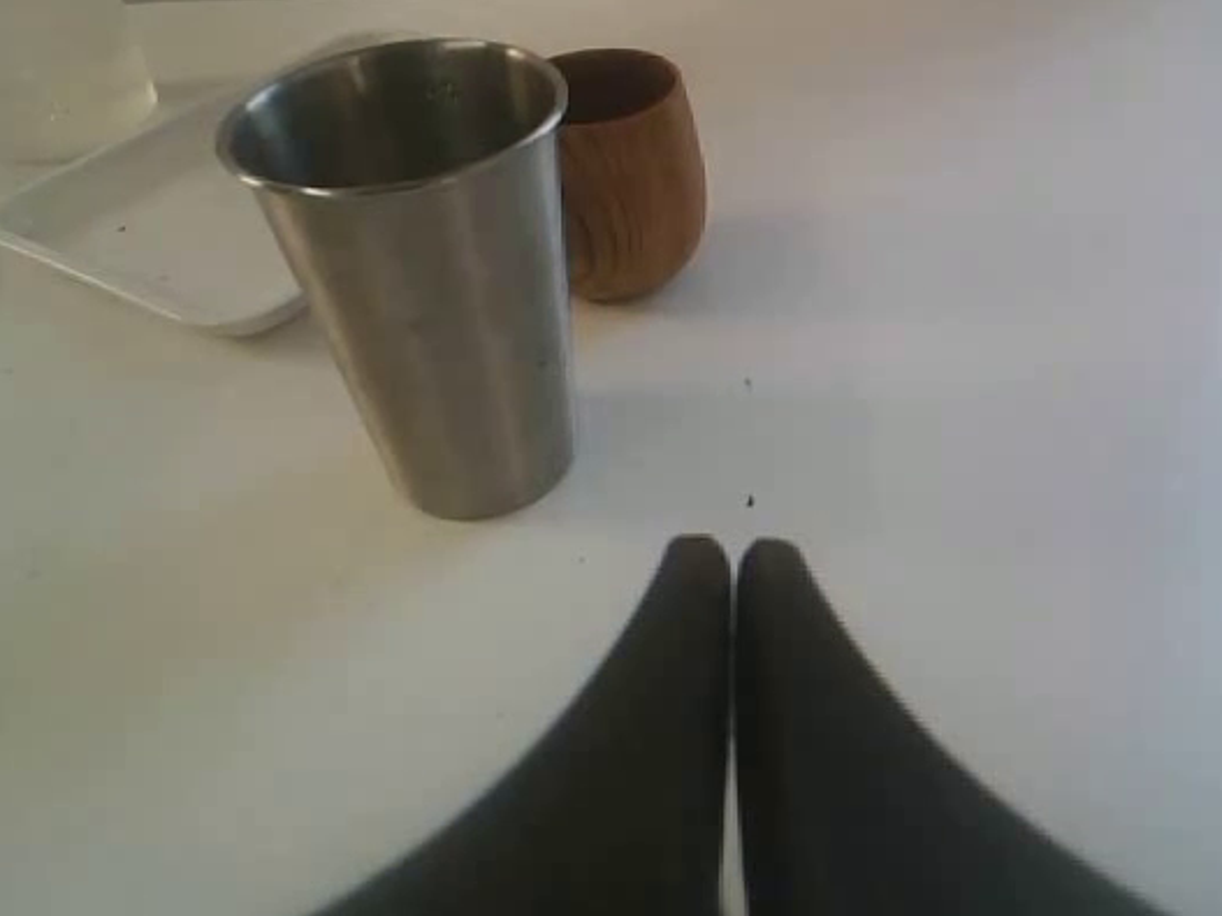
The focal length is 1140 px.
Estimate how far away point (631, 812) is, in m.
0.07
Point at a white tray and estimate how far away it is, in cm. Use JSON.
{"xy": [140, 223], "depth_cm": 51.2}
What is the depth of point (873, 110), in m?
0.56
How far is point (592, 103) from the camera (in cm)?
42.0
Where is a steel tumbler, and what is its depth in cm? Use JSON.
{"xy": [420, 274], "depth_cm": 27.5}
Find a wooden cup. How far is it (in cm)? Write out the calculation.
Position in the image: (629, 165)
Opposite edges: (624, 49), (641, 297)
Size in pixels = √((641 - 624)² + (297 - 49)²) = 249 px
True size ≈ 9.0 cm
Depth = focal length · true size / size in pixels = 1140 · 9.0 / 249 = 41.2 cm
